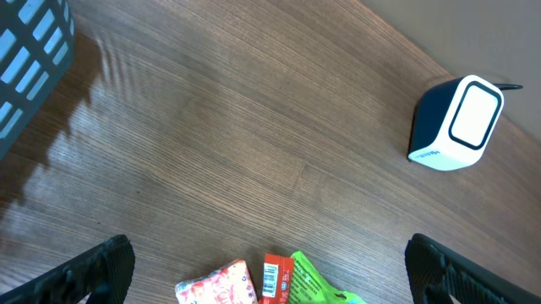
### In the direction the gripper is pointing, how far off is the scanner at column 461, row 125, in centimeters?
28.1 cm

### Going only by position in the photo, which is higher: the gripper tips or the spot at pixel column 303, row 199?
the spot at pixel column 303, row 199

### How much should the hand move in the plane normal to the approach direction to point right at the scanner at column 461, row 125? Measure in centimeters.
25.9 cm right, then 5.8 cm down

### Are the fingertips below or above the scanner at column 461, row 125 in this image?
below

